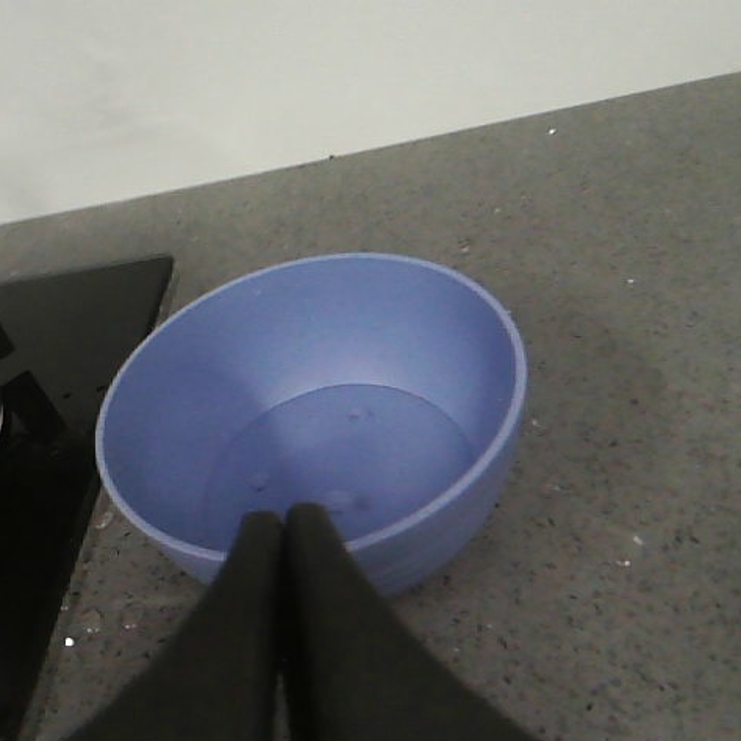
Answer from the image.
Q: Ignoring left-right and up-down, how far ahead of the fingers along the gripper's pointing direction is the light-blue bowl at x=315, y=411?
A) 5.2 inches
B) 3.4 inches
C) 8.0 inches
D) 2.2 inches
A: C
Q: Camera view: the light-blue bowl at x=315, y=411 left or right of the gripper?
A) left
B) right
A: B
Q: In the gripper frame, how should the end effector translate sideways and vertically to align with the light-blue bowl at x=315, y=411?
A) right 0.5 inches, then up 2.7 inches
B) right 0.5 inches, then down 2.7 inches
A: B
